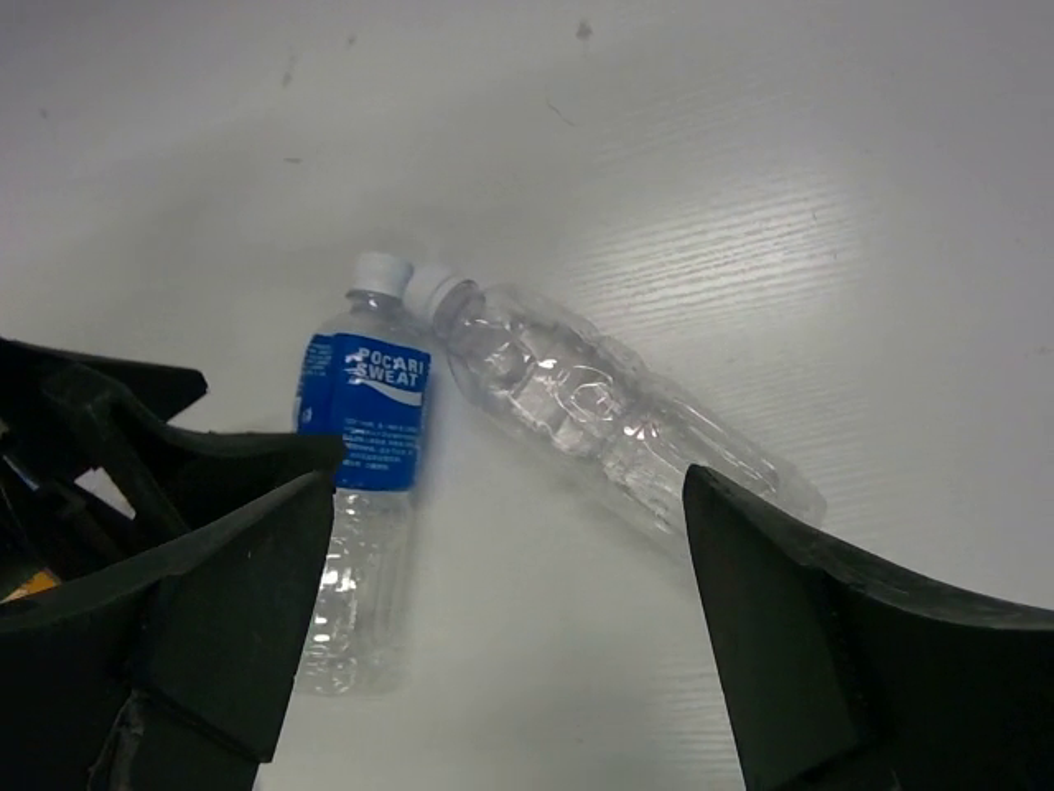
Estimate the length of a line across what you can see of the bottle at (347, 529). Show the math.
Actual size ≈ 23.7 cm
Edges: (330, 694), (377, 254)
Size in the image = √((377 − 330)² + (694 − 254)²) = 443 px
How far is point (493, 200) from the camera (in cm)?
35.4
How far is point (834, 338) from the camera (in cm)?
31.0
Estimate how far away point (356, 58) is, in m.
0.381
